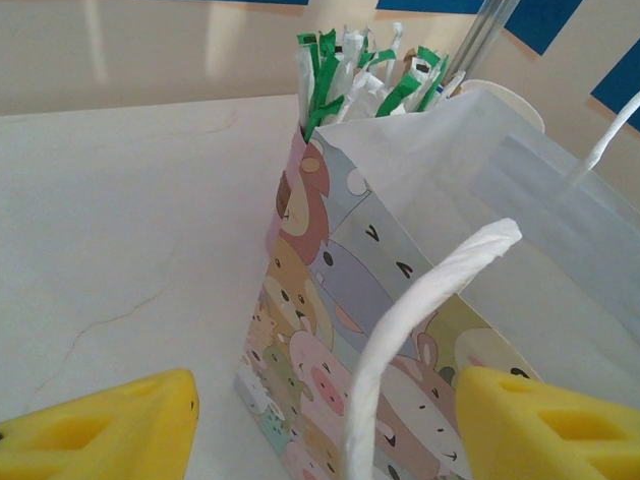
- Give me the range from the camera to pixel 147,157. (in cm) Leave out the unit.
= 46.9
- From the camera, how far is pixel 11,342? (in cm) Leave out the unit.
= 31.1
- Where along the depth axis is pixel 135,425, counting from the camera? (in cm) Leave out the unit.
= 6.6
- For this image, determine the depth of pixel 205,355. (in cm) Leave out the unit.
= 34.8
